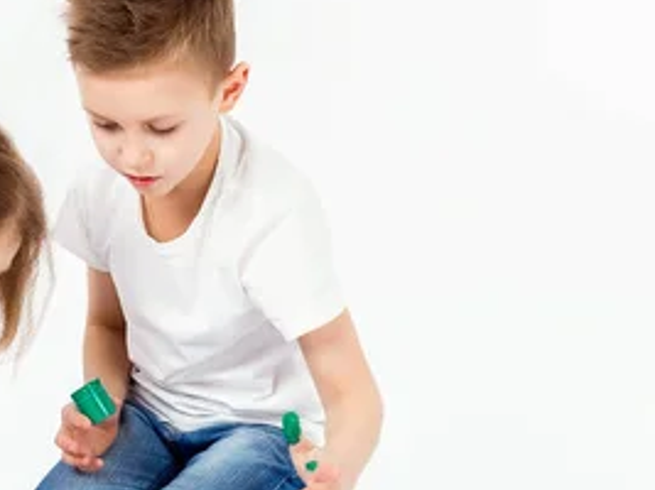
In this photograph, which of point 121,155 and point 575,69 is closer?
point 121,155

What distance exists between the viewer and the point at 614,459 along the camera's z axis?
11.2 ft

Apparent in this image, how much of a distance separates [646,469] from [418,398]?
0.46 meters

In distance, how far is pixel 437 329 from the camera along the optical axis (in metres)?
3.87

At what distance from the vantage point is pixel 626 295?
3.98 m

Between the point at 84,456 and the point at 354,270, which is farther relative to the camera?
the point at 354,270

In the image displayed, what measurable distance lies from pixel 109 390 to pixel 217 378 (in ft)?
0.54

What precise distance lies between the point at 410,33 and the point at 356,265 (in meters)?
0.47

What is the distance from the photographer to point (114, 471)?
2.91 m

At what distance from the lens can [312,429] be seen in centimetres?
296

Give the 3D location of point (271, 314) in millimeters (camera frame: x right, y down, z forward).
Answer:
(-72, 89, 2796)

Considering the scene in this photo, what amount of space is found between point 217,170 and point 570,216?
1.34 m

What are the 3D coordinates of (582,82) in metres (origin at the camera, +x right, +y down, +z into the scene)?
(0.48, -0.31, 4.16)

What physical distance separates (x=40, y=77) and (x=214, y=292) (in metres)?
1.21

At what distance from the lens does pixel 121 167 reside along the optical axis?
2.70 m

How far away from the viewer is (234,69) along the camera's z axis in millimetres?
2769

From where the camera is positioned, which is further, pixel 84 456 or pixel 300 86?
pixel 300 86

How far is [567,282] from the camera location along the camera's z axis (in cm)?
400

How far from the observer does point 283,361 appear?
9.76 ft

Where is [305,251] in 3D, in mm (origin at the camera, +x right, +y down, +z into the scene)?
(-28, 8, 2809)

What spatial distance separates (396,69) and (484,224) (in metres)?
0.34
